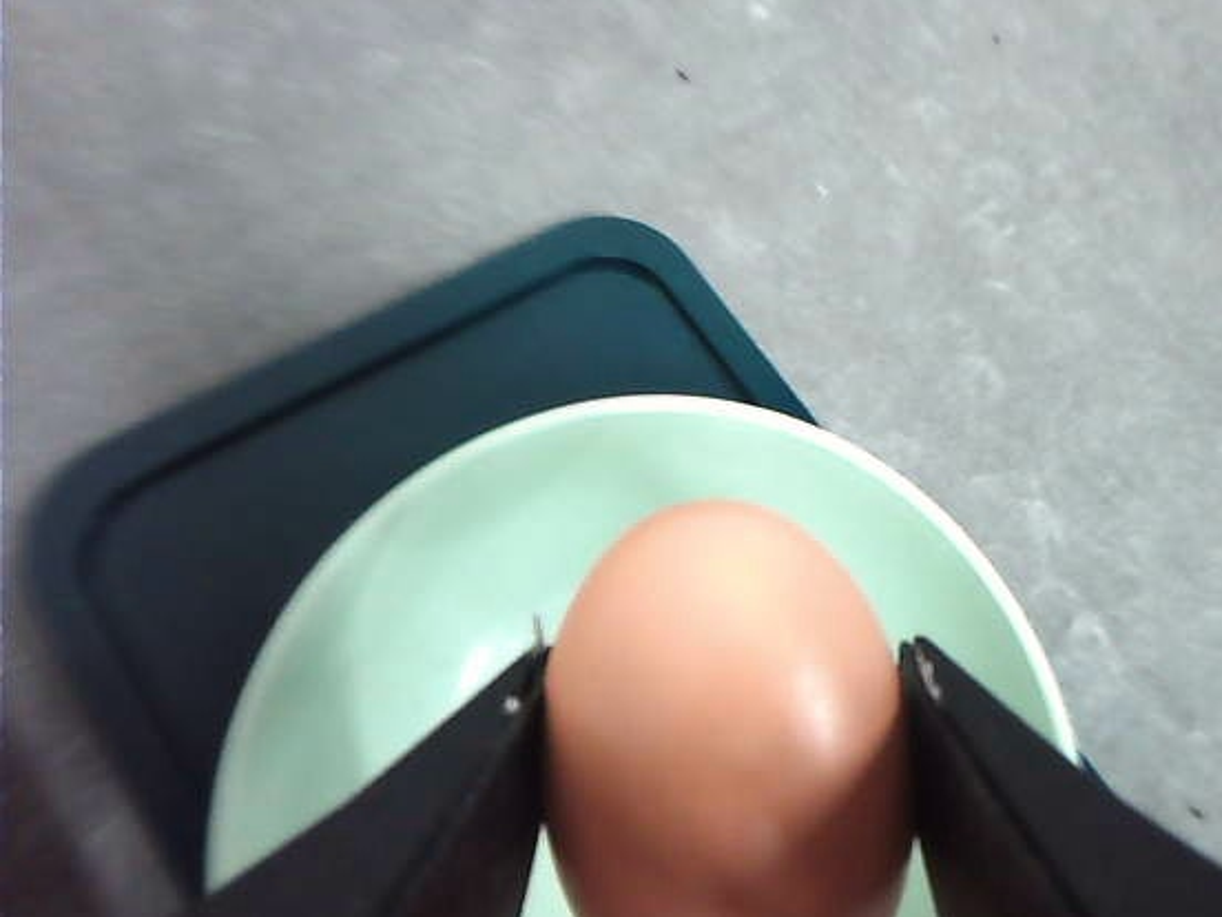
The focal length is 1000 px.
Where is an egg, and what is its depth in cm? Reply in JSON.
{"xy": [731, 765], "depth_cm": 10.2}
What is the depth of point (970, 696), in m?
0.11
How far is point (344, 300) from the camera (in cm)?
25.6
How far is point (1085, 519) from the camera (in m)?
0.27
